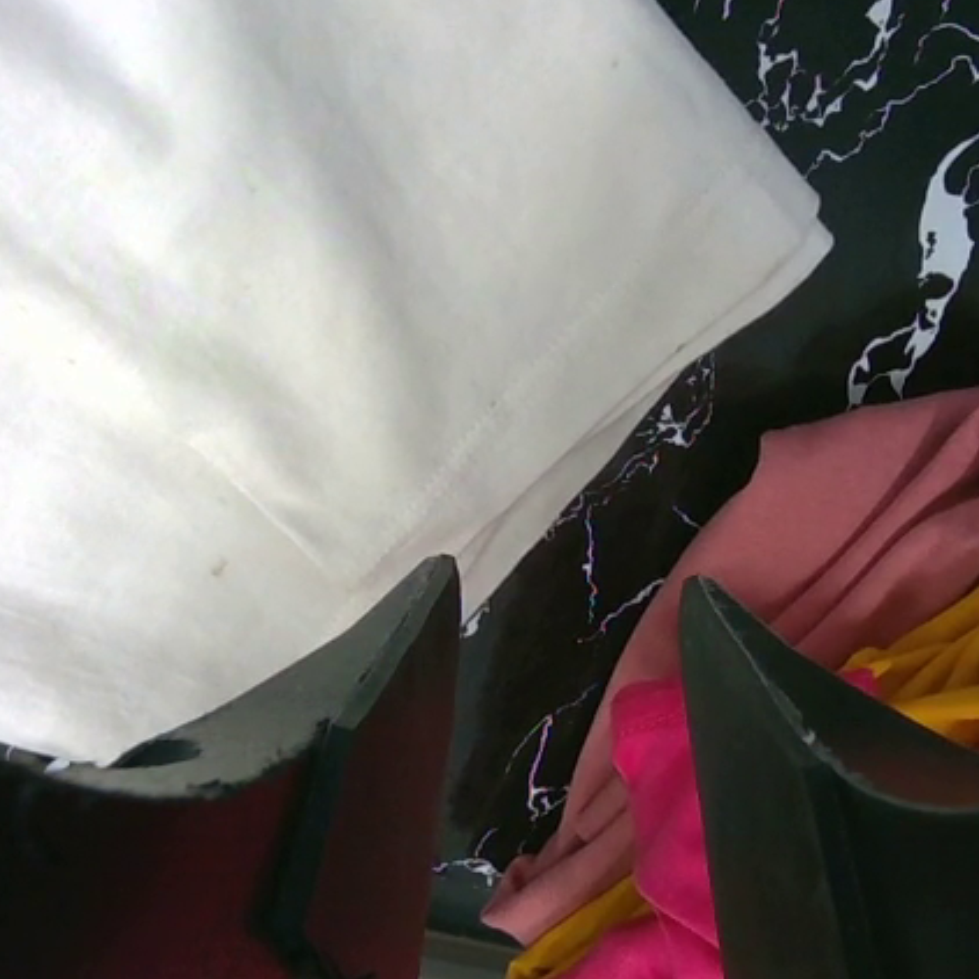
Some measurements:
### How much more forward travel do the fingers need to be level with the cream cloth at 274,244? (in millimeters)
64

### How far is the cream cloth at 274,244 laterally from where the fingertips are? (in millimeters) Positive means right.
-55

